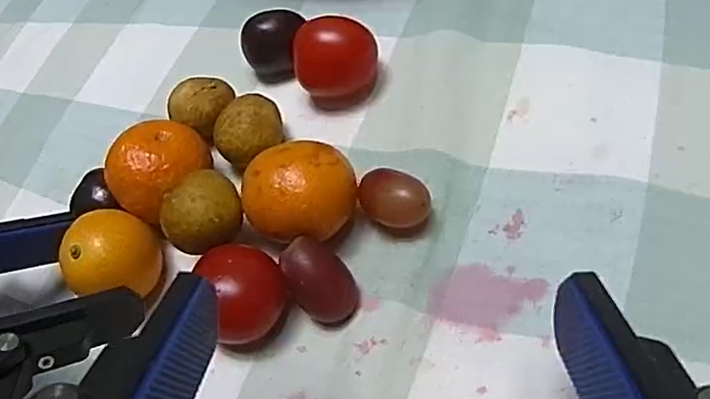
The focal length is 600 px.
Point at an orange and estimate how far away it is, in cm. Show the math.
Location: (301, 187)
Edges: (241, 192), (356, 189)
Size in pixels = √((356 − 241)² + (192 − 189)²) = 115 px
True size ≈ 3.6 cm
Depth = focal length × true size / size in pixels = 600 × 3.6 / 115 = 18.8 cm
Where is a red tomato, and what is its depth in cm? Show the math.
Location: (246, 279)
Edges: (226, 244), (261, 338)
Size in pixels = √((261 − 226)² + (338 − 244)²) = 100 px
True size ≈ 3.0 cm
Depth = focal length × true size / size in pixels = 600 × 3.0 / 100 = 18.0 cm
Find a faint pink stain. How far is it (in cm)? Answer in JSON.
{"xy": [476, 297], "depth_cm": 17.2}
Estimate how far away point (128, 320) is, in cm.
17.5
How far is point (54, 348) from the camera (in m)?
0.147
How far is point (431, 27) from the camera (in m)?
0.243
